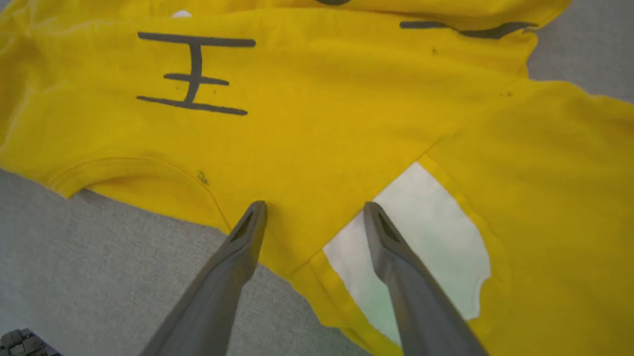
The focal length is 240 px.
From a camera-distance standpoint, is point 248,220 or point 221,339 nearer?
point 221,339

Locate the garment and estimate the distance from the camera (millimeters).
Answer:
(346, 124), 114 millimeters

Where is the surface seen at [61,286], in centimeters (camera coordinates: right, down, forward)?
(-14.5, 6.3, 13.3)

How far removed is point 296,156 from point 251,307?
74 millimetres

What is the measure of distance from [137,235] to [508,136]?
0.605 ft

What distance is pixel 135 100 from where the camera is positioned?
125 mm

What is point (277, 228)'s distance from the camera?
111mm

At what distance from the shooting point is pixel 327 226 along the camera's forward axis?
109 mm

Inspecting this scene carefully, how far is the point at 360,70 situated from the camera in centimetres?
11.2

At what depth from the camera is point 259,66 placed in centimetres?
12.0

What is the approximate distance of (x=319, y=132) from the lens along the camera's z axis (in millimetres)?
114

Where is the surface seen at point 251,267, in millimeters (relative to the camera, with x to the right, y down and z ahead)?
(-22, 31, 84)

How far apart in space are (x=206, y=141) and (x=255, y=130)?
0.03 meters

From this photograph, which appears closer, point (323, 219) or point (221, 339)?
point (221, 339)

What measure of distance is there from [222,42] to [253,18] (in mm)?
19

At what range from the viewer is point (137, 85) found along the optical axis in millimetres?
127

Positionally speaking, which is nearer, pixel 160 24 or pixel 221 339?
pixel 221 339

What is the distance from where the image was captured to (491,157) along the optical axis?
0.344ft
